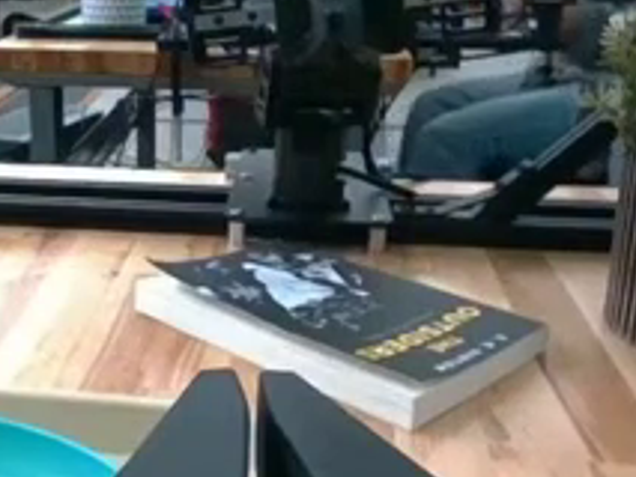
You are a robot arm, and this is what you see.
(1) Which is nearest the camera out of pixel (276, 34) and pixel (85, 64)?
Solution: pixel (276, 34)
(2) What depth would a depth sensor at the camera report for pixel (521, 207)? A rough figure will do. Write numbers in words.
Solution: seven hundred seventy-two millimetres
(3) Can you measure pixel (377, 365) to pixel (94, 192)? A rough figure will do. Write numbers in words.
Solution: three hundred eighty-two millimetres
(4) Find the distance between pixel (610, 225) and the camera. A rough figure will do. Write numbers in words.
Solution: seven hundred seventy-five millimetres
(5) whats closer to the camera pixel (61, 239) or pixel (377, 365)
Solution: pixel (377, 365)
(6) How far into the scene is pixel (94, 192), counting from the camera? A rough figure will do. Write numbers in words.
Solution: eight hundred eleven millimetres
